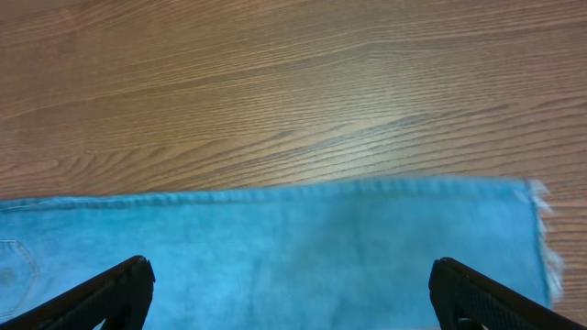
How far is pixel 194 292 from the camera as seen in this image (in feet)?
1.306

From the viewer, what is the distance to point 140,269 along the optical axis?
0.291 feet

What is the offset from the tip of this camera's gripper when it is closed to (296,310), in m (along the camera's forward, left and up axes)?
(0.276, -0.007, -0.148)

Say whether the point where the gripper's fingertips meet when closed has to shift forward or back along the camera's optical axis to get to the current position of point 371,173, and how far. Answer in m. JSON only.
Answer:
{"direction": "forward", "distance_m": 0.274}

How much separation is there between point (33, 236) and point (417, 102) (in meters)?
0.593

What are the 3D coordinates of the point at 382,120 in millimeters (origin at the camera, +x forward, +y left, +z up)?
(373, -115, 54)

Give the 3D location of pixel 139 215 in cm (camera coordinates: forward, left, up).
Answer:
(42.4, 21.6, -7.5)

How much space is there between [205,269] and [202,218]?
0.067m

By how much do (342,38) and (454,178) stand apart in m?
0.225

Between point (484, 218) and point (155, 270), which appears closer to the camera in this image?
point (484, 218)

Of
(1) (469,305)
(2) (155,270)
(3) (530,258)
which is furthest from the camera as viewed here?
(2) (155,270)

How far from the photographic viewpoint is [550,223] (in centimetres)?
32.7

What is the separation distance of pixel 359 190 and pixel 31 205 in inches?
19.73

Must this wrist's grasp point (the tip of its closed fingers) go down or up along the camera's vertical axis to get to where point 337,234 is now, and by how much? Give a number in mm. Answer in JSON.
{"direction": "down", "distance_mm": 53}

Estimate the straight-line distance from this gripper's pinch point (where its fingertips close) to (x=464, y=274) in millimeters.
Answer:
49

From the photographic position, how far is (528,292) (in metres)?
0.324

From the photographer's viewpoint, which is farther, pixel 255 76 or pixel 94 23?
pixel 94 23

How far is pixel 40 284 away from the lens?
0.445m

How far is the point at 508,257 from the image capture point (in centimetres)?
33.1

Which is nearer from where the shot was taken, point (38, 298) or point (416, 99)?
point (416, 99)

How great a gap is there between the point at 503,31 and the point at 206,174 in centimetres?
41.5

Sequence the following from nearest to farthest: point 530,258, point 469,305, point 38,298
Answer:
1. point 469,305
2. point 530,258
3. point 38,298

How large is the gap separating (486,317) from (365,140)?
31.5 centimetres

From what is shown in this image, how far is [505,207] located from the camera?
33.7cm

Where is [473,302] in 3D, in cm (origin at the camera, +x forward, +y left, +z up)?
(7.3, -4.5, -3.4)

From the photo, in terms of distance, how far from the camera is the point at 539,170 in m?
0.333

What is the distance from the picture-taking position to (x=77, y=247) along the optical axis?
1.440 feet
